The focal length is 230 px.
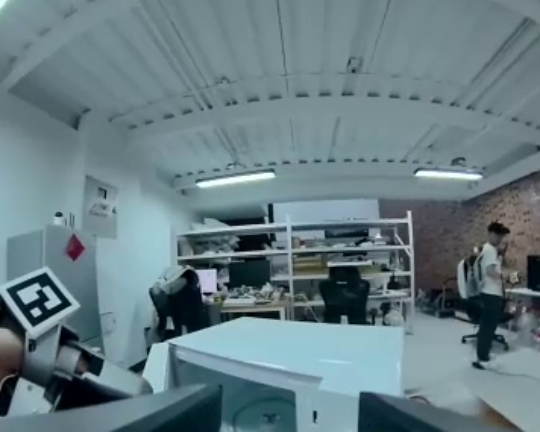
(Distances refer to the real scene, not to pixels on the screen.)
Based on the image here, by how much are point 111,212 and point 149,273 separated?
43.28 inches

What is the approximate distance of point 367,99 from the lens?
8.495 ft

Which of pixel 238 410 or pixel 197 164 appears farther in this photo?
pixel 197 164

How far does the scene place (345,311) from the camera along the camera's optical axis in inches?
92.19

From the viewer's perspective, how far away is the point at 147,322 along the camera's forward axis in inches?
114.33

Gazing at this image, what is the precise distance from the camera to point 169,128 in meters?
2.912

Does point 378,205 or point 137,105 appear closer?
point 137,105

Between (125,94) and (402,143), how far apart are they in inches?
149.45

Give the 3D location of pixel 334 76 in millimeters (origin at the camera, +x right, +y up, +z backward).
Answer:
(659, 1534, -2348)

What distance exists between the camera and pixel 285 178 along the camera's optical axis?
14.463 feet

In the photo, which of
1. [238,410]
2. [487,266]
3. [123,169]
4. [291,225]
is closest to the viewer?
[238,410]

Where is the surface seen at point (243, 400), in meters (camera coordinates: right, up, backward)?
(-0.077, -0.463, -0.455)

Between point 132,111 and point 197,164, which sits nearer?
point 132,111

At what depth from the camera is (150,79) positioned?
87.98 inches

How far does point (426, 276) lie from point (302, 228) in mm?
3021

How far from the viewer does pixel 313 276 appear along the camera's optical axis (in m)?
3.544

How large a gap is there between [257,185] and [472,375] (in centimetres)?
444.3

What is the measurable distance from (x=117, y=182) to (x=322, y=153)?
309.6cm

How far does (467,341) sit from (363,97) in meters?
3.550

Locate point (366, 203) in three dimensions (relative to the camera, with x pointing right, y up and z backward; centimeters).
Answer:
(194.0, 30.0, -448.0)

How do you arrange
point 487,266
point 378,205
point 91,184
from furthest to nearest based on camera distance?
point 378,205 > point 91,184 > point 487,266

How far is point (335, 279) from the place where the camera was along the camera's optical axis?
8.129 ft

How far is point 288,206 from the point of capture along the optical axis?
4.629 m
